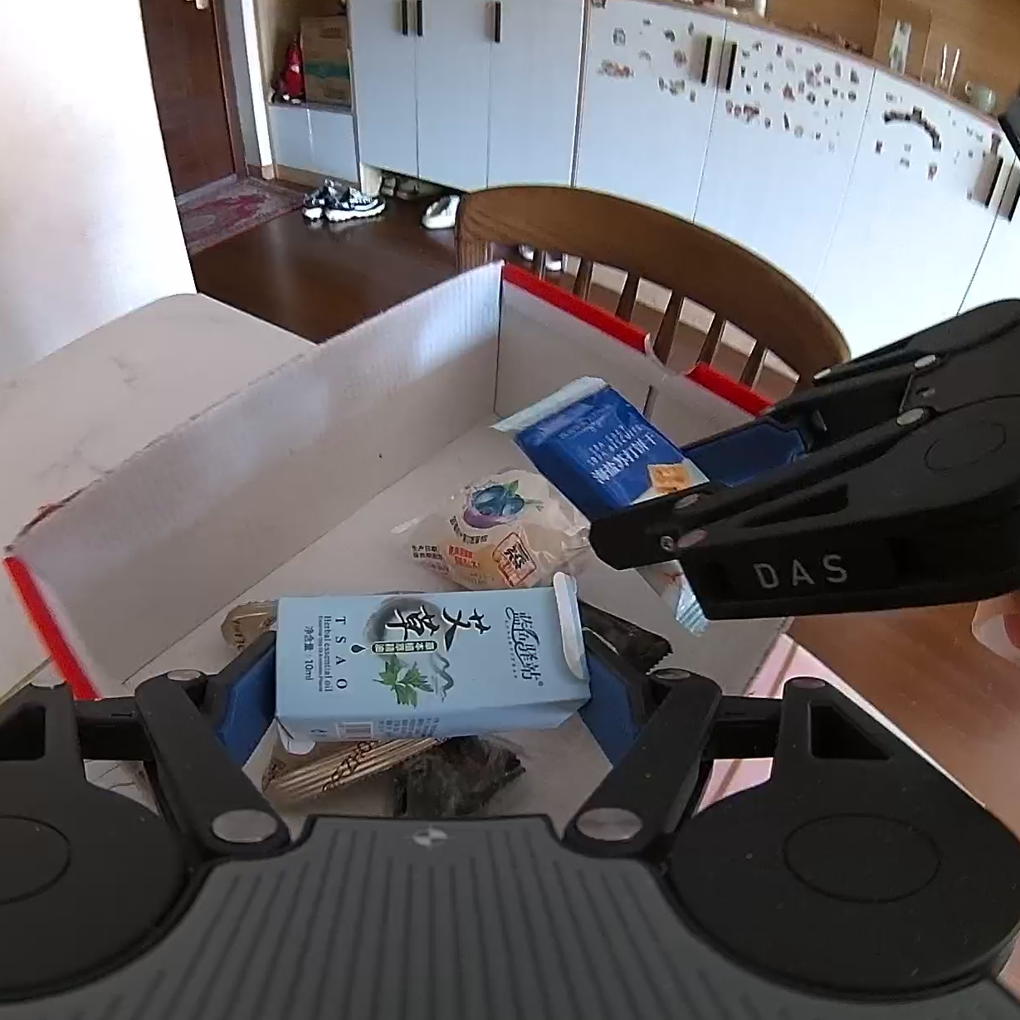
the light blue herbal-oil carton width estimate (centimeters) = 3.2
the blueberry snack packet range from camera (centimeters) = 28.1
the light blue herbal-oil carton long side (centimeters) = 6.5
